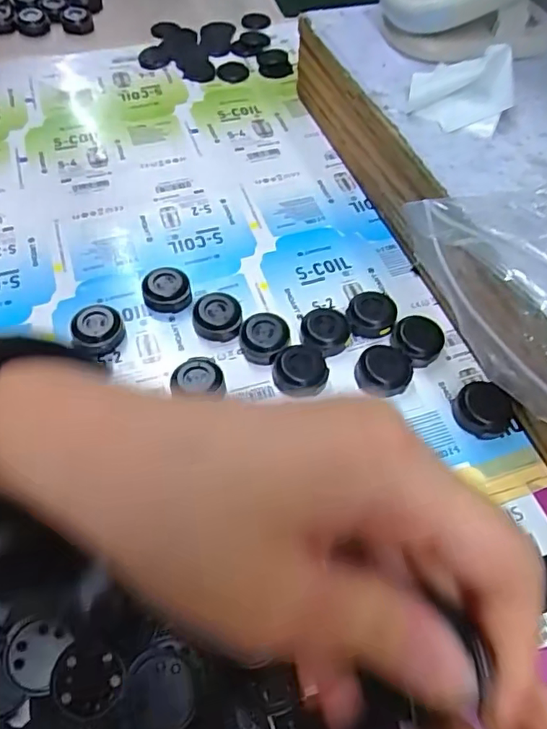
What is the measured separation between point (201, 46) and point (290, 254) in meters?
0.289

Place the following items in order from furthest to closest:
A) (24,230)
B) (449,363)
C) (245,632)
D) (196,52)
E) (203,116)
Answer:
1. (196,52)
2. (203,116)
3. (24,230)
4. (449,363)
5. (245,632)

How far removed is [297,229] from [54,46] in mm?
342

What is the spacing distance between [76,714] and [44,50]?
56.1 centimetres

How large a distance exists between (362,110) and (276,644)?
1.190ft

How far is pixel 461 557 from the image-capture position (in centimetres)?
11.4

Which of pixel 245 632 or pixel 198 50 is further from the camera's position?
pixel 198 50

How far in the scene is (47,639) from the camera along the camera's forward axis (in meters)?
0.227

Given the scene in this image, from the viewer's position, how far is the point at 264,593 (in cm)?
10.4

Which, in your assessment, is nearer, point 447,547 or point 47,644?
point 447,547

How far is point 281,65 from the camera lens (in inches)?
20.04

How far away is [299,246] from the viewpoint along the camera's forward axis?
38.1cm

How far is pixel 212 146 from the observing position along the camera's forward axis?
445 mm

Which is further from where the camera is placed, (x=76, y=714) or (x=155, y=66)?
(x=155, y=66)

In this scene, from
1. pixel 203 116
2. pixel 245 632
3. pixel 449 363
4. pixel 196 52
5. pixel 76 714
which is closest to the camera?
pixel 245 632

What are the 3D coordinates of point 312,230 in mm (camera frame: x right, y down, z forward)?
(28, -96, 393)

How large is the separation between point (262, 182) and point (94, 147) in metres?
0.142

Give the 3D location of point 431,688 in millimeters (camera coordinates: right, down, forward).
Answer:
(33, 68, 115)

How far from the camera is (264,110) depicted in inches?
18.68

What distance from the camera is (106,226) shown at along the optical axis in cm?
38.8

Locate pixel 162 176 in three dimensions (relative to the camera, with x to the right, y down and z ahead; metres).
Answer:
(-0.086, -0.145, 0.423)

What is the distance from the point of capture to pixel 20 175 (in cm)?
41.9

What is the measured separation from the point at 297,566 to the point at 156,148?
410mm
